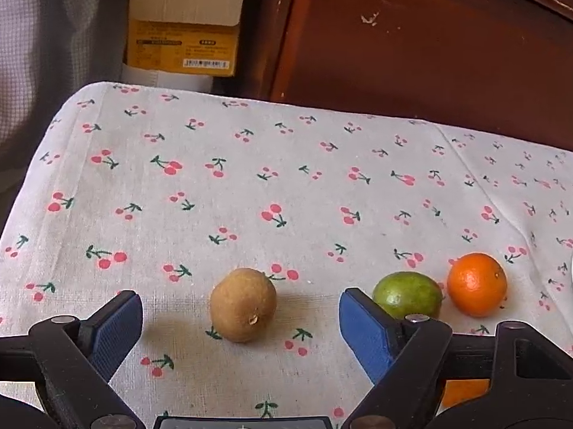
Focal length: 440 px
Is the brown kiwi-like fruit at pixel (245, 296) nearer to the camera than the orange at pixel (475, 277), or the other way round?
brown kiwi-like fruit
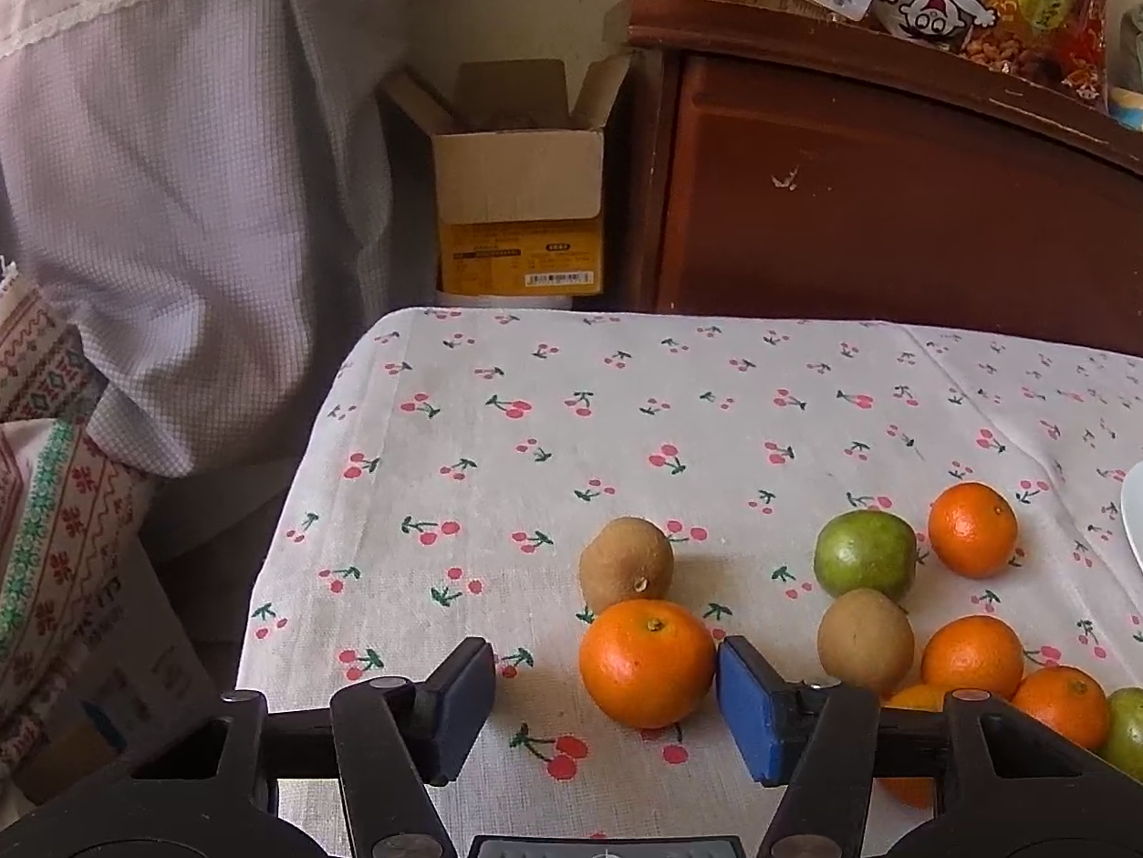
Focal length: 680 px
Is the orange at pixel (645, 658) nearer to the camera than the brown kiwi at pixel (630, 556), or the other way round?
orange
